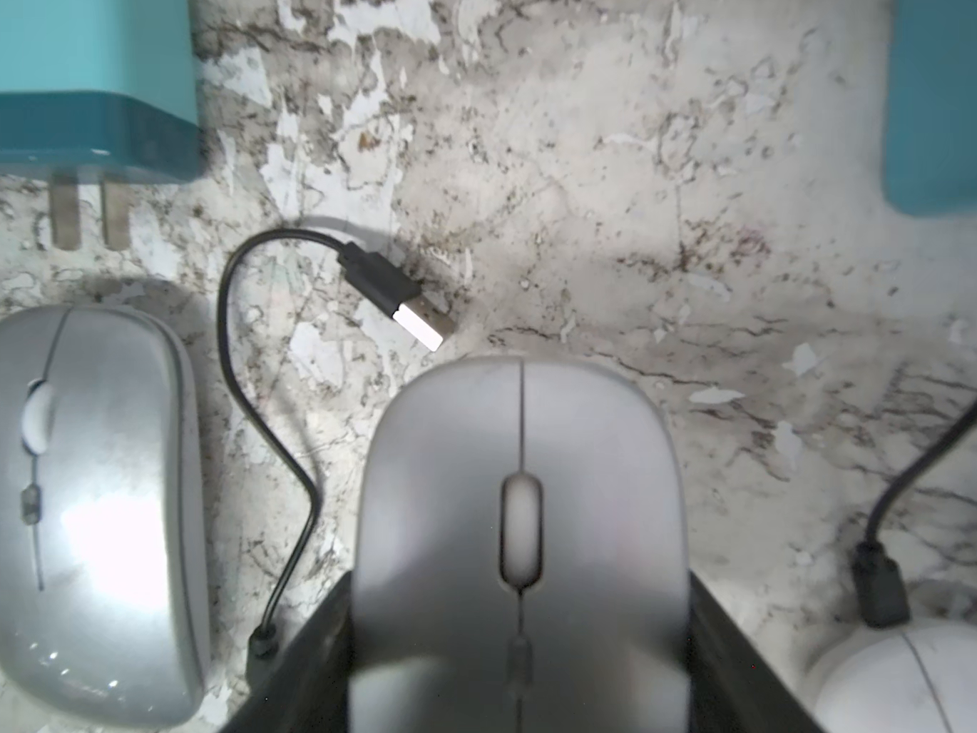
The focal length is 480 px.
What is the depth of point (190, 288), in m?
0.128
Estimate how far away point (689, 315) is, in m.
0.118
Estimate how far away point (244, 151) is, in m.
0.122
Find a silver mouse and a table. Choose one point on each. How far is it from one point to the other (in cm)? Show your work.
Silver mouse: at (80, 497), depth: about 10.9 cm
Table: at (634, 164), depth: about 11.5 cm
Gap across the image: about 14.7 cm
Depth gap = 11.5 - 10.9 = 0.6 cm
Distance = sqrt(gap across the image^2 + depth gap^2) = sqrt(14.7^2 + 0.6^2) = 14.7 cm
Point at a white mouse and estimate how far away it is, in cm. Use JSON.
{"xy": [928, 692], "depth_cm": 10.8}
